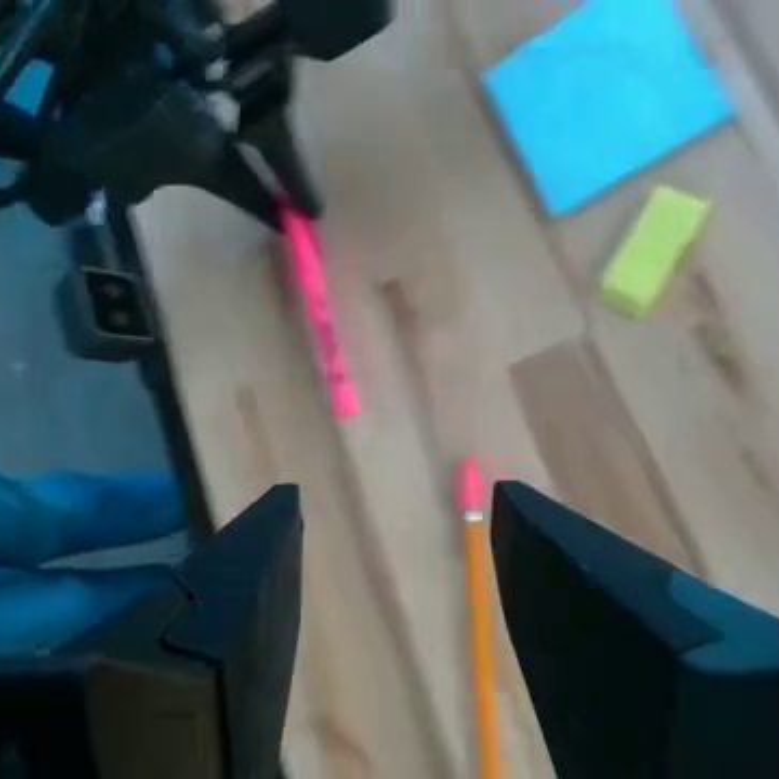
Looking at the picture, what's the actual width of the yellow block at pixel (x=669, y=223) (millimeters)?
21 mm

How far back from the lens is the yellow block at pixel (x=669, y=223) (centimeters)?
27.7 cm

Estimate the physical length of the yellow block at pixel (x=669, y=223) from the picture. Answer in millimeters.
53 mm

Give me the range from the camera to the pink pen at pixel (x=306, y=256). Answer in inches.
13.9 in

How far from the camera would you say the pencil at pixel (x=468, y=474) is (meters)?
0.315 m

